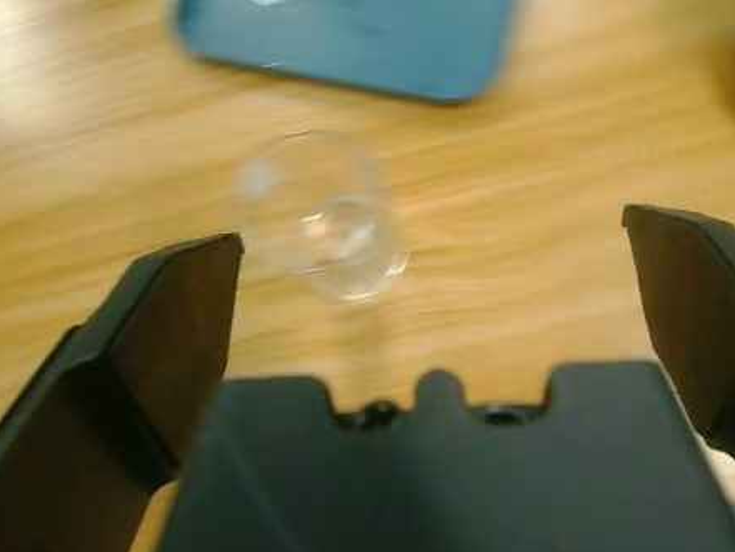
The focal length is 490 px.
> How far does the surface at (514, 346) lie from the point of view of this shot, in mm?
~281 mm
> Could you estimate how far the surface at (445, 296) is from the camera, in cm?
~29.6 cm
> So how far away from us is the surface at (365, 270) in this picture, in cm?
~31.0 cm
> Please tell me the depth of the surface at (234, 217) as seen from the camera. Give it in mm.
~337 mm
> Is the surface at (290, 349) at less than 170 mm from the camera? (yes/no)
no
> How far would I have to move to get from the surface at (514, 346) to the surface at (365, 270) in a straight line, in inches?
~4.0 in
